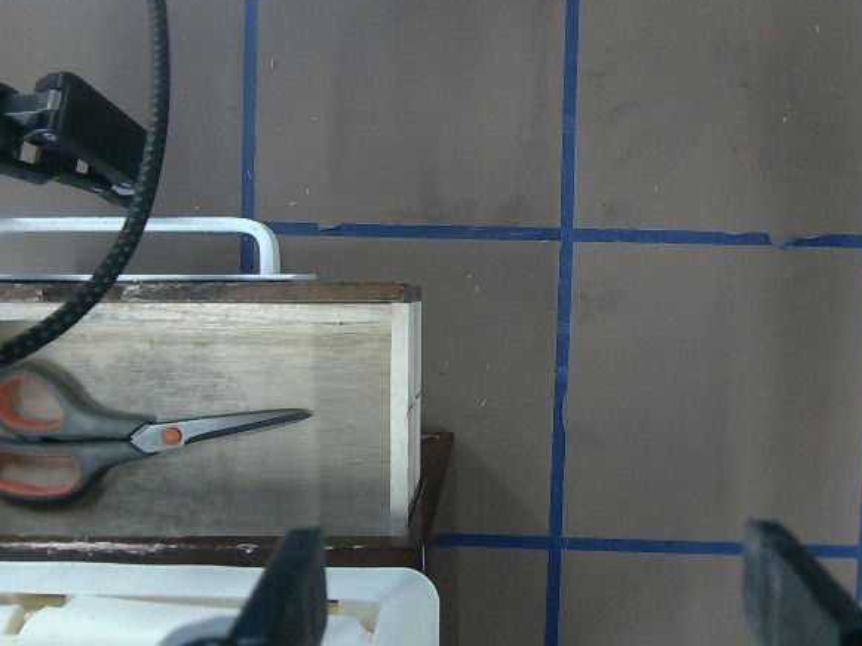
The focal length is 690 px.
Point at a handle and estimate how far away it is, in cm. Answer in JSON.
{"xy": [37, 471], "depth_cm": 40.8}
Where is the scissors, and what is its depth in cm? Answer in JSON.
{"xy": [74, 438], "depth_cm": 40.9}
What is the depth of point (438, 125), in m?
0.522
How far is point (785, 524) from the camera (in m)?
0.532
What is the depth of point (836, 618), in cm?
11.0
